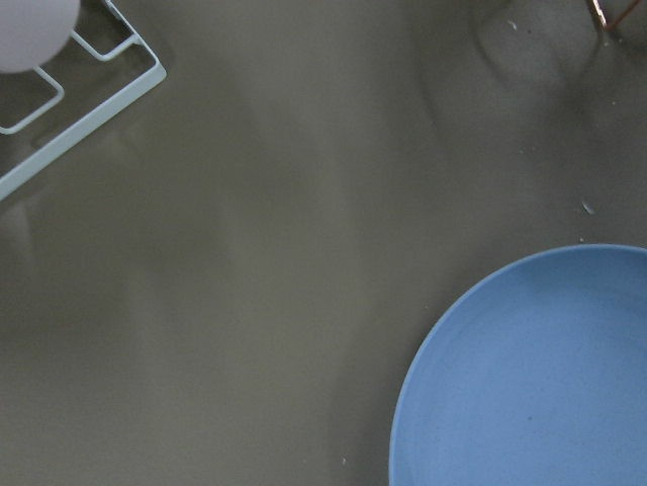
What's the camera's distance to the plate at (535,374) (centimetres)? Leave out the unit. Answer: 25.8
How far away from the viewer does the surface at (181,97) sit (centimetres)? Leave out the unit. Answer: 29.4
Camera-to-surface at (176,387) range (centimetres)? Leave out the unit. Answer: 26.2
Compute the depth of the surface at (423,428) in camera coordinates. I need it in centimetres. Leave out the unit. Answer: 24.9
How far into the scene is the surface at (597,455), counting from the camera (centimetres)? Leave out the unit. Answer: 25.0
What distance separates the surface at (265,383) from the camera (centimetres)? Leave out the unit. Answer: 26.2
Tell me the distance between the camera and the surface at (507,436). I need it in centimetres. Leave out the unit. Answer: 25.2
